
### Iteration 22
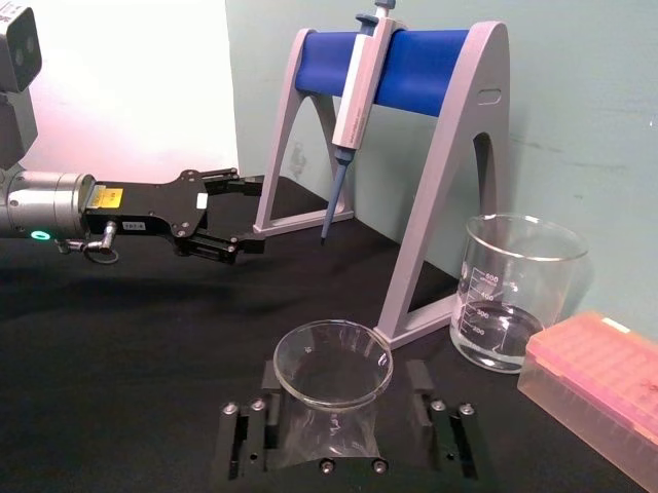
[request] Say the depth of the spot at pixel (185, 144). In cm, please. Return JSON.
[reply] {"result_cm": 103}
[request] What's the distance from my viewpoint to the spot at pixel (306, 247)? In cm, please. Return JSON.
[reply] {"result_cm": 56}
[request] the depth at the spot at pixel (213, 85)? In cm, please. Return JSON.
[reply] {"result_cm": 100}

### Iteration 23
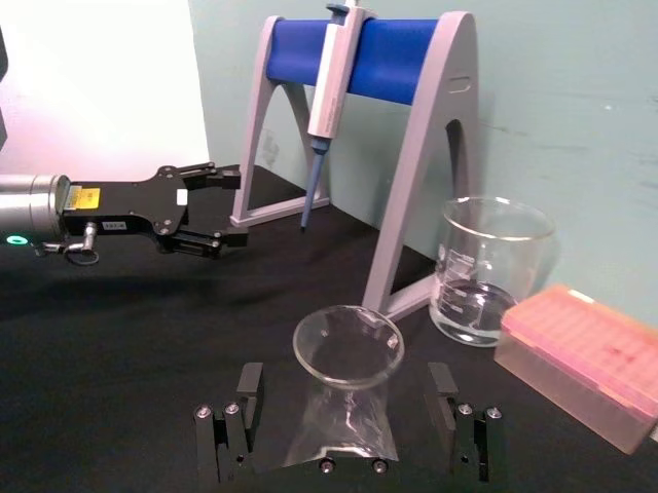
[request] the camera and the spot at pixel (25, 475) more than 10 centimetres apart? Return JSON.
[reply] {"result": true}
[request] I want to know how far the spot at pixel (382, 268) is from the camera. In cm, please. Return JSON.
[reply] {"result_cm": 37}
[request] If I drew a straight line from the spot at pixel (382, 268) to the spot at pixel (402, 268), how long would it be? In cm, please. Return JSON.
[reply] {"result_cm": 13}
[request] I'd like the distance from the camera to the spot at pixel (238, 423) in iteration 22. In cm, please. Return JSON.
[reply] {"result_cm": 13}
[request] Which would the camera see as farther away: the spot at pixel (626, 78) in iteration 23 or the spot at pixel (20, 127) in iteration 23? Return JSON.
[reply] {"result": "spot at pixel (20, 127) in iteration 23"}
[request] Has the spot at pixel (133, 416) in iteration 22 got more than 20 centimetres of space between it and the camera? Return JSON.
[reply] {"result": true}
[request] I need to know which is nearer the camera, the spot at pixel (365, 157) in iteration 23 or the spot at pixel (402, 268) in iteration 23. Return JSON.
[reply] {"result": "spot at pixel (402, 268) in iteration 23"}
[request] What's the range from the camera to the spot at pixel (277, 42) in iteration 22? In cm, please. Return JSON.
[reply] {"result_cm": 77}
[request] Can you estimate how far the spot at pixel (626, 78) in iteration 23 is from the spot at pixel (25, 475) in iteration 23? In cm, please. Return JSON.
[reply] {"result_cm": 51}
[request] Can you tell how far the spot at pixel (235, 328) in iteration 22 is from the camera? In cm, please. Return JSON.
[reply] {"result_cm": 40}
